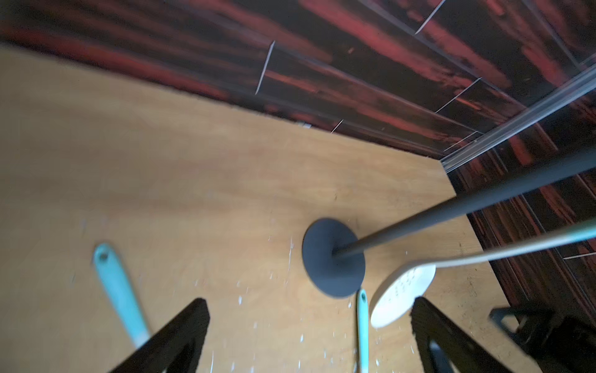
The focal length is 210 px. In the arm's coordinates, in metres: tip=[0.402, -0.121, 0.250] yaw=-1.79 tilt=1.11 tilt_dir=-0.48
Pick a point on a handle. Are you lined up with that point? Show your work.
Handle: pixel (108, 266)
Going straight down, the gripper lands at: (220, 324)
Error right in the picture: about -0.138 m
Error up in the picture: about 0.053 m
Picture right, in the arm's axes = (cos(yaw), sin(yaw)) = (cos(-1.79), sin(-1.79)) = (-0.217, -0.976)
Picture up, in the arm's axes = (-sin(yaw), cos(yaw)) = (0.976, -0.217)
Move = error right * picture right + error up * picture up = -0.138 * (-0.217, -0.976) + 0.053 * (0.976, -0.217) = (0.082, 0.123) m
New position = tip + move = (0.402, -0.121) + (0.082, 0.123) = (0.484, 0.002) m
Length of the move = sqrt(0.082^2 + 0.123^2) = 0.148 m
Lined up (within 0.02 m)? 0.148 >= 0.02, so no
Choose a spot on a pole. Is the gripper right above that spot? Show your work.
Pole: pixel (516, 179)
Going straight down, the gripper lands at: (220, 324)
Error right in the picture: about 0.170 m
Error up in the picture: about 0.091 m
Picture right, in the arm's axes = (cos(yaw), sin(yaw)) = (cos(-1.79), sin(-1.79)) = (-0.217, -0.976)
Picture up, in the arm's axes = (-sin(yaw), cos(yaw)) = (0.976, -0.217)
Move = error right * picture right + error up * picture up = 0.170 * (-0.217, -0.976) + 0.091 * (0.976, -0.217) = (0.052, -0.186) m
New position = tip + move = (0.402, -0.121) + (0.052, -0.186) = (0.454, -0.307) m
Length of the move = sqrt(0.052^2 + (-0.186)^2) = 0.193 m
Lined up (within 0.02 m)? 0.193 >= 0.02, so no
